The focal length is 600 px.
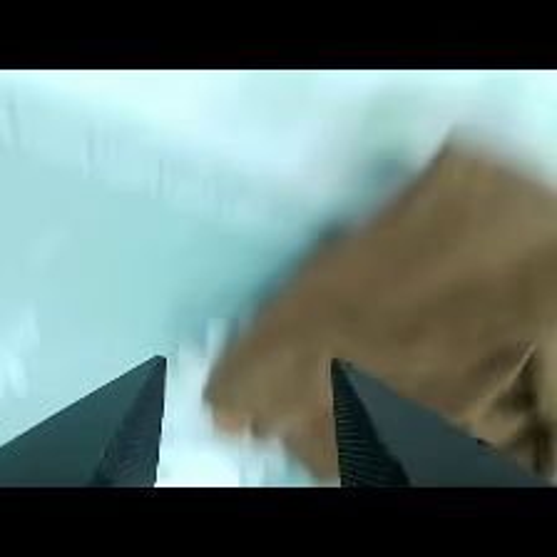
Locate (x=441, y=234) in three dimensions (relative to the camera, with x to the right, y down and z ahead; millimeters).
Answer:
(118, -34, 387)

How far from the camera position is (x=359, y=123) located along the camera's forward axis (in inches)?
13.58

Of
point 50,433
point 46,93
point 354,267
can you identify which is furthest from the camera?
point 354,267

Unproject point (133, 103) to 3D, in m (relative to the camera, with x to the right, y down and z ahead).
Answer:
(-0.059, -0.086, 0.276)

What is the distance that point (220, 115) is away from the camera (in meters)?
0.301

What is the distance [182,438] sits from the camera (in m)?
0.323

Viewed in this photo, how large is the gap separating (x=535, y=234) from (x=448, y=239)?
77 millimetres

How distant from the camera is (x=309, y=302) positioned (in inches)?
13.75

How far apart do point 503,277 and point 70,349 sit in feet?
0.964

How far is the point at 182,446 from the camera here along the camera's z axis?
324 millimetres

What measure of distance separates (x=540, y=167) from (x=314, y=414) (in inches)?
9.56

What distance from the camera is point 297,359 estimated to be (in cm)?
35.3

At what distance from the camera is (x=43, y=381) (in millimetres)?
278

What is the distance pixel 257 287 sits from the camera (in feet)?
1.079

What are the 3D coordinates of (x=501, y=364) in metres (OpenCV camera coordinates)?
(0.173, 0.055, 0.427)

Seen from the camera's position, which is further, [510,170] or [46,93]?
[510,170]

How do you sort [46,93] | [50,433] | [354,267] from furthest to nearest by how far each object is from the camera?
[354,267] → [46,93] → [50,433]

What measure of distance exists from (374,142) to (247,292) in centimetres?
11.8

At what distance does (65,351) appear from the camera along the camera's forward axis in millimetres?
281

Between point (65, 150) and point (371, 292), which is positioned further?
point (371, 292)

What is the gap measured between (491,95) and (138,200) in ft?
0.820

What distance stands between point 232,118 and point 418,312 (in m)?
0.179
